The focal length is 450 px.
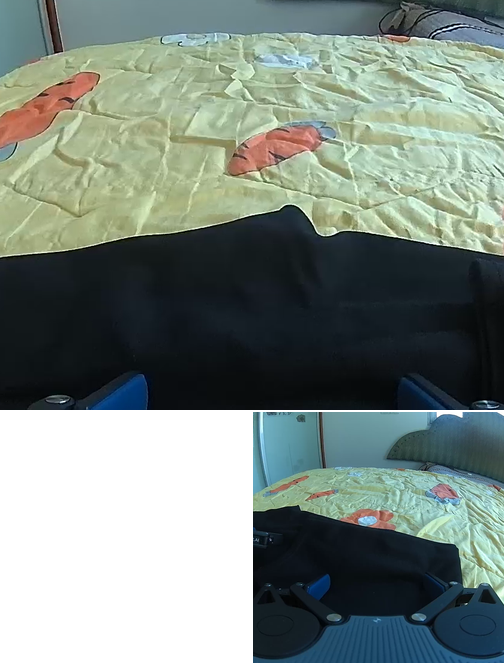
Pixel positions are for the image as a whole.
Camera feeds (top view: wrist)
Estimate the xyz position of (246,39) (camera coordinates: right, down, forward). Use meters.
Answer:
(-0.011, -0.245, 0.627)

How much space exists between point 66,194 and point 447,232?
22.9 cm

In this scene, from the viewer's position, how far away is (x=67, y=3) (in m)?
1.314

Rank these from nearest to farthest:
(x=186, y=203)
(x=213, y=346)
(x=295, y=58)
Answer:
(x=213, y=346) → (x=186, y=203) → (x=295, y=58)

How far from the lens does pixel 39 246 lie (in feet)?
0.735

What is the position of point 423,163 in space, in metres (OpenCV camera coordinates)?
(0.115, -0.031, 0.290)

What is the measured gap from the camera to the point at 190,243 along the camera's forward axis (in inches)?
7.45

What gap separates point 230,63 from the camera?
49.9 cm

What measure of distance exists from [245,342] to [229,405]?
0.076ft

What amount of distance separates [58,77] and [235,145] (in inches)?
12.84

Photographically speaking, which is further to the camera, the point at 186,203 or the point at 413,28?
the point at 413,28

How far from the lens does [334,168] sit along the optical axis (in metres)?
0.287

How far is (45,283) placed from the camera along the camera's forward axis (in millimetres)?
175

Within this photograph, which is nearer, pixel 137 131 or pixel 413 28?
pixel 137 131

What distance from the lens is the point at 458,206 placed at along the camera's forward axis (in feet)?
0.796

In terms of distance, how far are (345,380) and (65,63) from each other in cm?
59.4

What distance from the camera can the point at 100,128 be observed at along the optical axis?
35.5 cm
